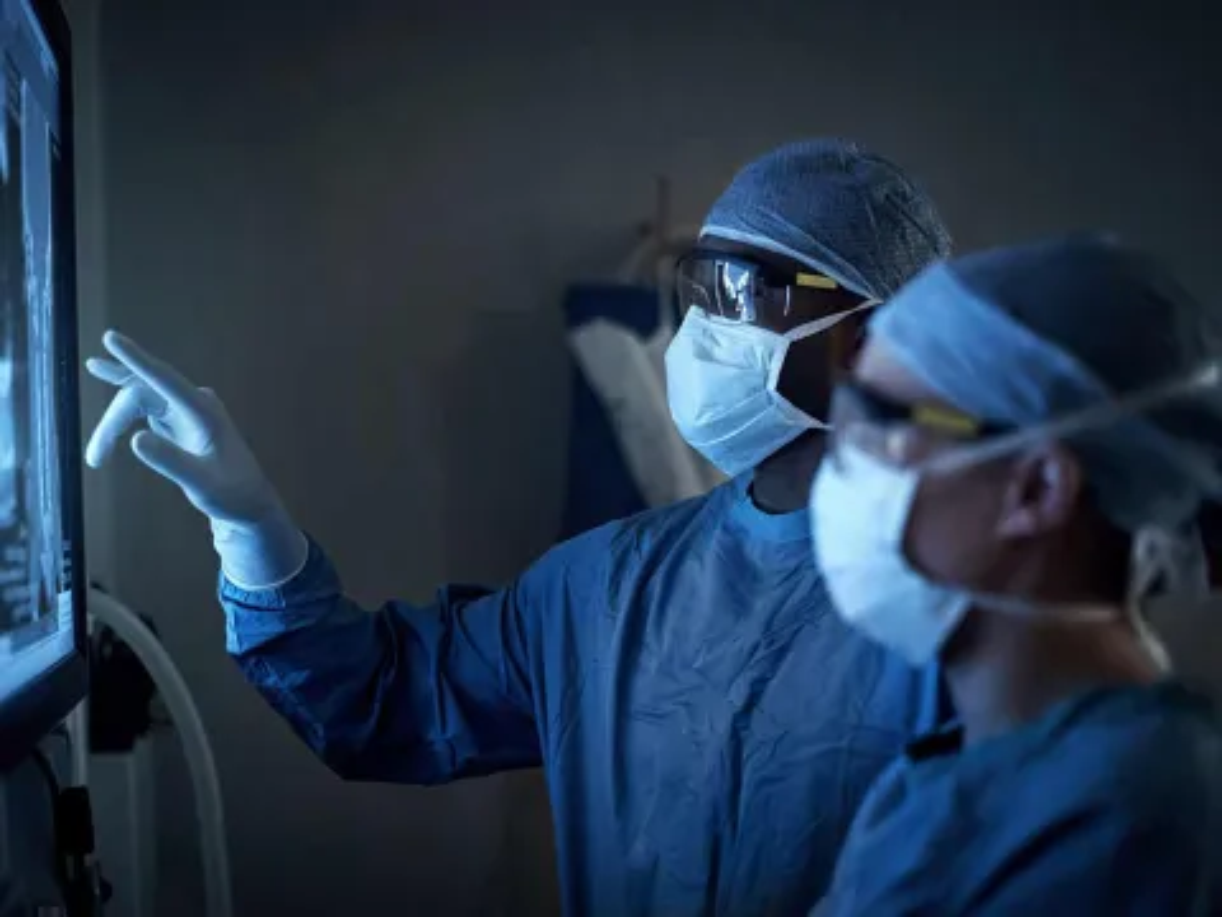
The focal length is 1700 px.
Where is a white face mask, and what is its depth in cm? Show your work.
Location: (879, 556)
Edge pixels: (838, 447), (925, 663)
Size in pixels = √((925 − 838)² + (663 − 447)²) = 233 px
Physical size ≈ 14.6 cm
Depth = focal length × physical size / size in pixels = 1700 × 14.6 / 233 = 106.5 cm
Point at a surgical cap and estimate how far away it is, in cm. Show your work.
Location: (833, 215)
Edge pixels: (726, 189), (948, 243)
Size in pixels = √((948 − 726)² + (243 − 189)²) = 228 px
Physical size ≈ 18.1 cm
Depth = focal length × physical size / size in pixels = 1700 × 18.1 / 228 = 135.0 cm
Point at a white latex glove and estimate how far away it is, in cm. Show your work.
Location: (197, 462)
Edge pixels: (103, 340), (294, 574)
Size in pixels = √((294 − 103)² + (574 − 340)²) = 302 px
Physical size ≈ 23.1 cm
Depth = focal length × physical size / size in pixels = 1700 × 23.1 / 302 = 130.0 cm
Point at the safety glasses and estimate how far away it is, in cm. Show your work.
Location: (902, 426)
Edge pixels: (831, 416), (1011, 431)
Size in pixels = √((1011 − 831)² + (431 − 416)²) = 181 px
Physical size ≈ 11.2 cm
Depth = focal length × physical size / size in pixels = 1700 × 11.2 / 181 = 105.2 cm
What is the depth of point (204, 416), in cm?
128.4
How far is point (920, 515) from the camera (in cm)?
104.0
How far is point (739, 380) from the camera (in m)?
1.359
